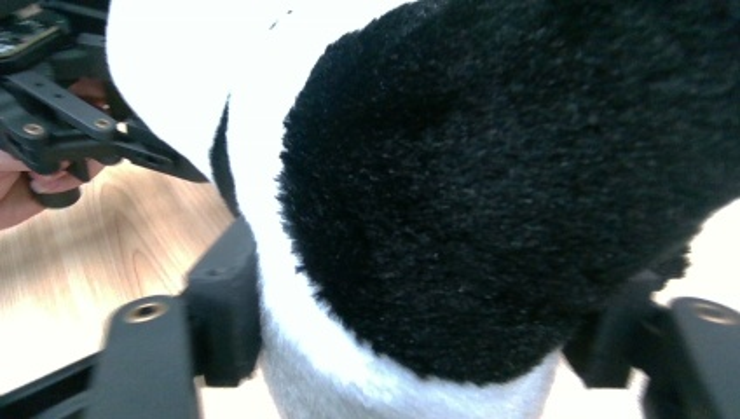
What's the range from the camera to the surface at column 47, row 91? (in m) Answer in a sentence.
The camera sees the surface at column 47, row 91 at a depth of 0.162 m.
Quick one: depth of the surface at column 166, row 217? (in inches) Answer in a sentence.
In camera coordinates, the surface at column 166, row 217 has a depth of 10.8 in.
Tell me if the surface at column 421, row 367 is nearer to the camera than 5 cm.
no
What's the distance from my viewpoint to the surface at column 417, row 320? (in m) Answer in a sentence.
The surface at column 417, row 320 sits 0.076 m from the camera.
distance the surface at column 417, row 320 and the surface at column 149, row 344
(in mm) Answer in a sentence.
The surface at column 149, row 344 lies at a distance from the surface at column 417, row 320 of about 47 mm.
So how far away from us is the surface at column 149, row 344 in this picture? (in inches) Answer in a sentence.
In camera coordinates, the surface at column 149, row 344 has a depth of 2.2 in.
